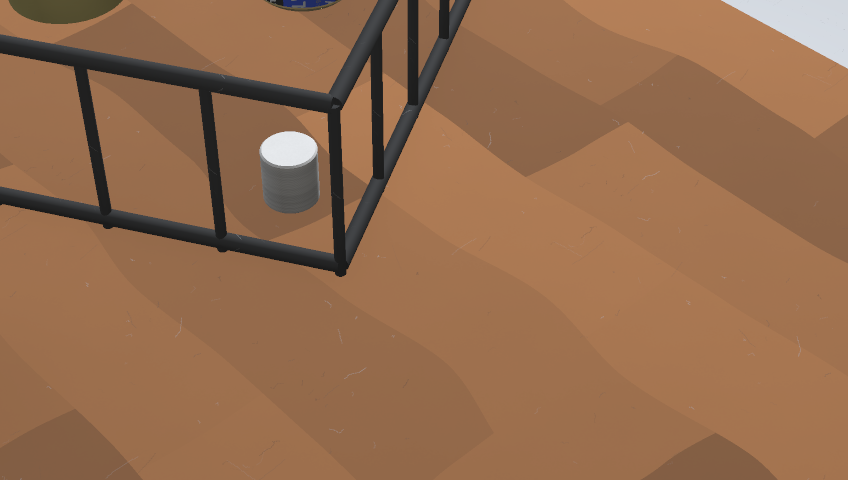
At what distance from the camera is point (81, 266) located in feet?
2.038

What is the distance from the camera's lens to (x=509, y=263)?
62.4 cm

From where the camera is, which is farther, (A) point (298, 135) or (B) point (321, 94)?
(A) point (298, 135)

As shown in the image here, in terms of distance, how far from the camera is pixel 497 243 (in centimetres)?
63.2

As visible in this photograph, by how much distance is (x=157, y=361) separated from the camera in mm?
584

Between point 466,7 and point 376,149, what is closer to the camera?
point 376,149

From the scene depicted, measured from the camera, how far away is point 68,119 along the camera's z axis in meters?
0.689

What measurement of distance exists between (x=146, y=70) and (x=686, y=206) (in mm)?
230

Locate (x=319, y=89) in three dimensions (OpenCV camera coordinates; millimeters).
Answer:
(-47, -68, 706)

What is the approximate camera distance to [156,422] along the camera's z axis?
56.3cm

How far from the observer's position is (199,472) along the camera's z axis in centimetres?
54.6

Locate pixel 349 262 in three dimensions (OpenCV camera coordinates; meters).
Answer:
(-0.029, 0.009, 0.616)

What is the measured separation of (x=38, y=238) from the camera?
2.077 feet

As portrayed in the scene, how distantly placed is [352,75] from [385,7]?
4.4 cm

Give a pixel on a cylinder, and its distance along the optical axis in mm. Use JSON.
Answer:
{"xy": [290, 172], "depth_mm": 628}

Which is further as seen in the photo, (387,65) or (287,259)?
(387,65)

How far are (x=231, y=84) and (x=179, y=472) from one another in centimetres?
14.0

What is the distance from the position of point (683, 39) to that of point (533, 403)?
0.241 metres
